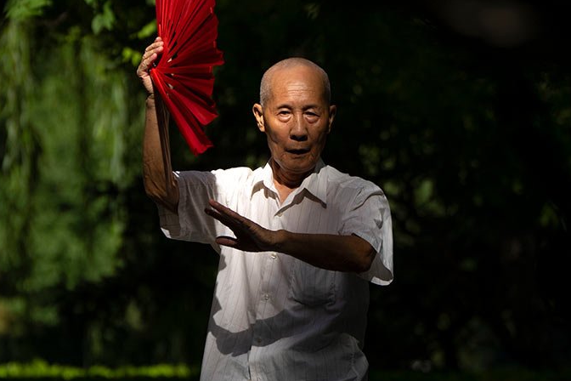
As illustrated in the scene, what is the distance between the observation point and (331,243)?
9.51 m

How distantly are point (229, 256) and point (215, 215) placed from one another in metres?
1.52

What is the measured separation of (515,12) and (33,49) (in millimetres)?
25948

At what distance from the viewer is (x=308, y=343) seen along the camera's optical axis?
32.8 feet

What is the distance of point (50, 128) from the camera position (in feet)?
118

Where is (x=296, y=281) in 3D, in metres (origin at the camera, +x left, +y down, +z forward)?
(-0.03, 0.26, 10.15)

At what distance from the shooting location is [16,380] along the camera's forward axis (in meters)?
28.8

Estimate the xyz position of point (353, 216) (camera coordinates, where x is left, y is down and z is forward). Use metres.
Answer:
(-0.19, 0.07, 9.97)

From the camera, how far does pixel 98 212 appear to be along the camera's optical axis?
1421 inches

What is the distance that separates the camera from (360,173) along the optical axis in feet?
106

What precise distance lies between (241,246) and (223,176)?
5.18 ft

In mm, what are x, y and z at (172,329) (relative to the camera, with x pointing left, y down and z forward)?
(1236, 1527, 38712)

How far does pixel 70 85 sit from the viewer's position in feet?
112

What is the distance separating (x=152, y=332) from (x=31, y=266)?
8692 millimetres

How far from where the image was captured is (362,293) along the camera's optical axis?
10237mm

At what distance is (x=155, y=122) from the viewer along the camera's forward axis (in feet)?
32.4
